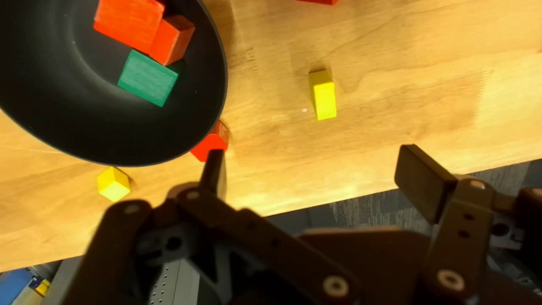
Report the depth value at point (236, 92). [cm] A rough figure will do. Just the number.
31

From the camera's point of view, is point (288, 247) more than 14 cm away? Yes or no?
No

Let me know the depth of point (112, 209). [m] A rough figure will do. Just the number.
0.10

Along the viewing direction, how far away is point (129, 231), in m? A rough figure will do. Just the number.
0.09

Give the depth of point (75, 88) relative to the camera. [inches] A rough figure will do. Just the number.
11

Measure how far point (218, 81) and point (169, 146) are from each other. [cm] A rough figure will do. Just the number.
8

